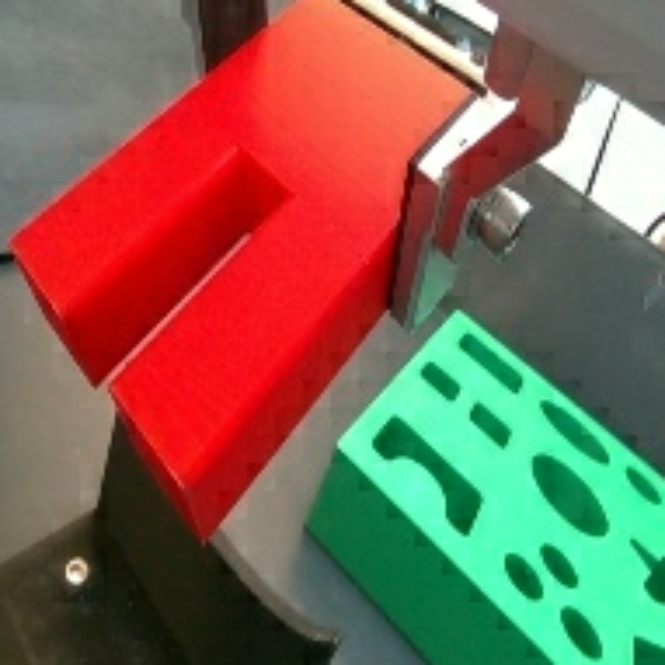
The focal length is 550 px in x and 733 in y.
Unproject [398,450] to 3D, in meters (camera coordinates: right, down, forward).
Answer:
(0.040, 0.055, 0.344)

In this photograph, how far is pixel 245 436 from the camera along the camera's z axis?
105 millimetres

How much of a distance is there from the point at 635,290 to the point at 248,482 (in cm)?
50.0

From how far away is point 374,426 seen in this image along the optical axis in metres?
0.32

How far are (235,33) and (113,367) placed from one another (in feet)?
0.25

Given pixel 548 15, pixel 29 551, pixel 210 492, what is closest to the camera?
pixel 548 15

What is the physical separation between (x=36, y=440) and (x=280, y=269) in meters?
0.22

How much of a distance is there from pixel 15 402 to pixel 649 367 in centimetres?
51.1

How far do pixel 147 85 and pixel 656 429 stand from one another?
50.8 centimetres

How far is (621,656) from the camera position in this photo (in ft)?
0.93

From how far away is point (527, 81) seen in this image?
100 millimetres

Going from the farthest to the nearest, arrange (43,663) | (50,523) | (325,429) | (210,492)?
(325,429), (50,523), (43,663), (210,492)

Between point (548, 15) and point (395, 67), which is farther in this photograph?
point (395, 67)

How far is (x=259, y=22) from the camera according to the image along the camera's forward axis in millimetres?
153

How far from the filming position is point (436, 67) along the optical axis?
0.468 ft

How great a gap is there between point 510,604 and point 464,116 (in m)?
0.22

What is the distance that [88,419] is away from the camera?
298mm

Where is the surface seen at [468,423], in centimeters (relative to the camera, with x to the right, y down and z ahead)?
(8.9, 4.4, 36.8)

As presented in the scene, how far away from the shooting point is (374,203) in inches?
4.83

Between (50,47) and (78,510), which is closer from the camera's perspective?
(78,510)

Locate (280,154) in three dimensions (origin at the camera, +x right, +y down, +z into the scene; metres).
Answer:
(-0.013, -0.032, 0.128)

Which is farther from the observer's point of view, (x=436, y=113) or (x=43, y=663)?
(x=43, y=663)

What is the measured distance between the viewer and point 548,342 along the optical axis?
54.8cm
